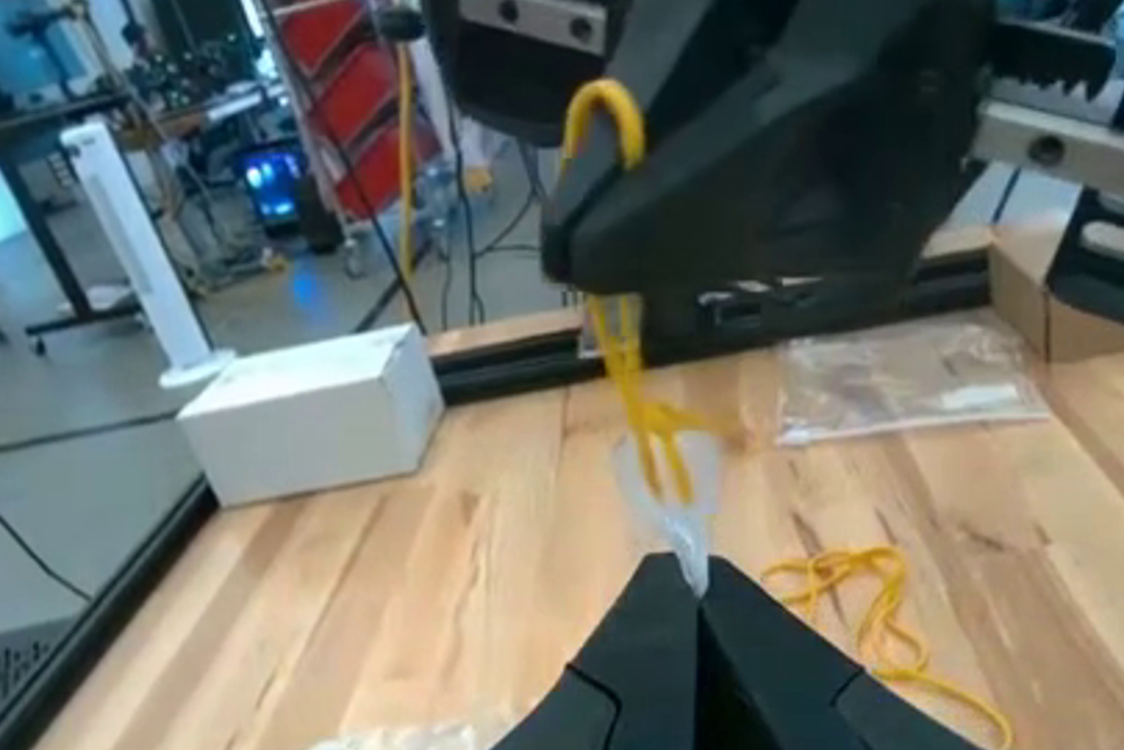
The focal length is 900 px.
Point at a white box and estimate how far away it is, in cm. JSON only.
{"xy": [317, 412], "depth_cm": 62.9}
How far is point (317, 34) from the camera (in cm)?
328.1
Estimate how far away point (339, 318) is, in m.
3.332
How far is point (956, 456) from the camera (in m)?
0.520
